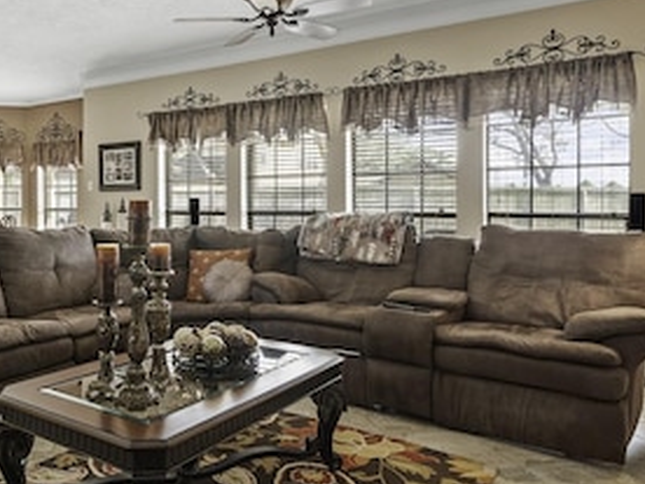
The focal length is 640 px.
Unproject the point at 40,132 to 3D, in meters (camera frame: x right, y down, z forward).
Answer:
(-4.04, -1.59, 8.58)

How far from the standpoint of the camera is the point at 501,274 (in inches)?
167

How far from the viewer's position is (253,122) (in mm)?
6238

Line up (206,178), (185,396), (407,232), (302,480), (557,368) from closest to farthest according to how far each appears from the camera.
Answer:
(185,396), (302,480), (557,368), (407,232), (206,178)

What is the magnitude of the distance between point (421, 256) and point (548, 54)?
1.82m

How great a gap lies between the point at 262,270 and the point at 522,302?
1741 mm

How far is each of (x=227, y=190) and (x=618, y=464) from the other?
14.0 ft

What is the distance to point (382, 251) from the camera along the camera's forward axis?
458 centimetres

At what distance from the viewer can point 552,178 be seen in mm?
5268

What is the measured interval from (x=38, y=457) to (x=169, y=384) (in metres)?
1.00

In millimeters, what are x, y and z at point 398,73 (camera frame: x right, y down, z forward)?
(577, -1415, 5605)

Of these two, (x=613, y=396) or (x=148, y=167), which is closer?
(x=613, y=396)

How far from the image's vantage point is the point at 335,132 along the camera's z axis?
593 centimetres

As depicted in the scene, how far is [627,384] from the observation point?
3.35 metres

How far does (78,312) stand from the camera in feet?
12.7

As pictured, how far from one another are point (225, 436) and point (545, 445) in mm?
1867

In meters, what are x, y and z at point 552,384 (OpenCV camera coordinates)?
(1.02, 0.65, 3.40)

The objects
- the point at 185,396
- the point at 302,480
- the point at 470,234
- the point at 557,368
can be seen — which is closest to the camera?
the point at 185,396

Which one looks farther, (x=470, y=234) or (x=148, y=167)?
(x=148, y=167)

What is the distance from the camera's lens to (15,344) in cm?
306

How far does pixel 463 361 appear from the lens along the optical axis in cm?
363

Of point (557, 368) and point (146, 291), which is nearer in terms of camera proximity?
point (146, 291)

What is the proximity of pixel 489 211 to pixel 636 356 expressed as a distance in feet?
7.18
